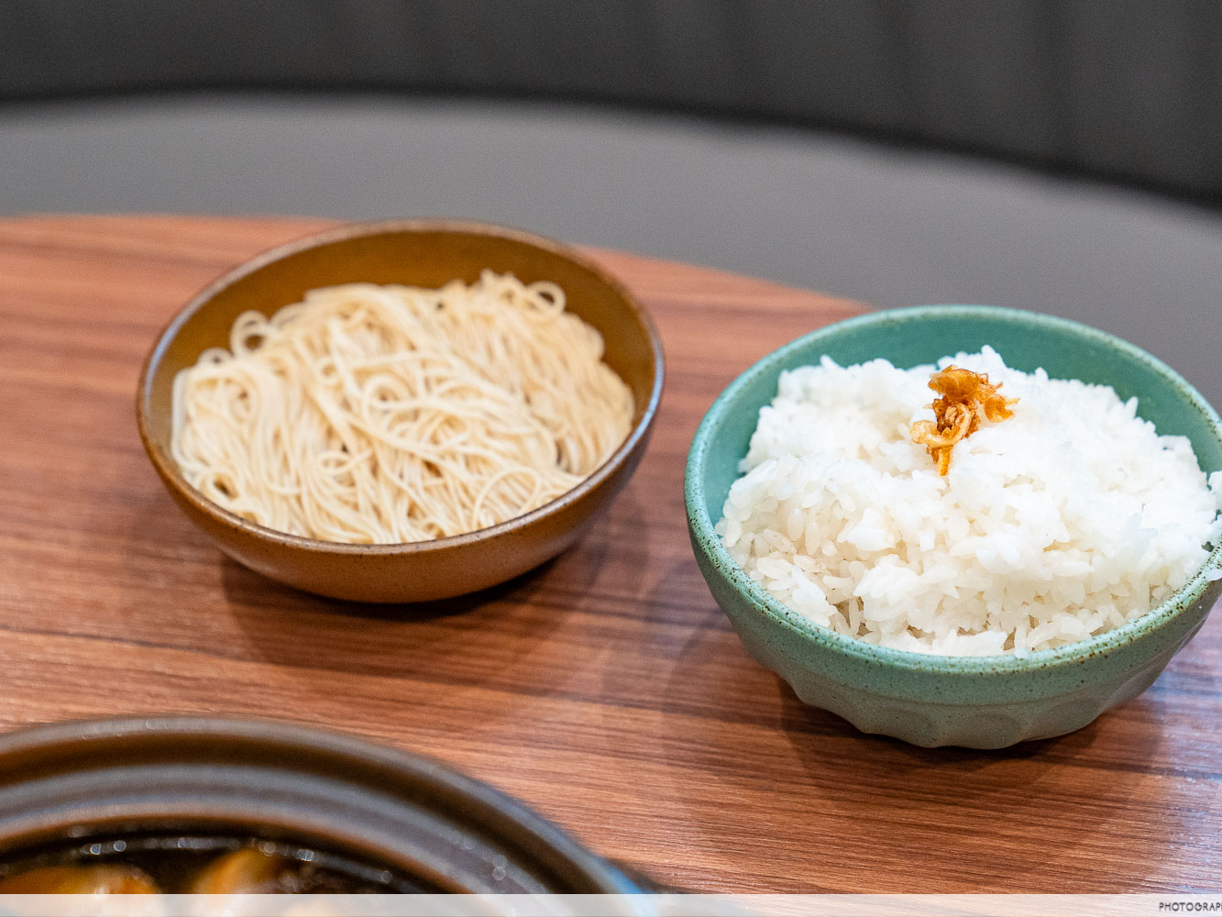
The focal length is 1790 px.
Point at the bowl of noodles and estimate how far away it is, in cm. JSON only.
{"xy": [401, 406], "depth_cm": 46.2}
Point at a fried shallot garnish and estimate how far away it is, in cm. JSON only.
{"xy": [959, 412], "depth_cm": 38.2}
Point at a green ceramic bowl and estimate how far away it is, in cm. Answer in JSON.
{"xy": [960, 680], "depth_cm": 34.5}
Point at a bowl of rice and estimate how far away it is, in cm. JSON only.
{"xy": [965, 520], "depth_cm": 36.5}
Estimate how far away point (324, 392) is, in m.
0.466
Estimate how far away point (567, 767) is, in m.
0.394
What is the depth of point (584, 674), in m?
0.415
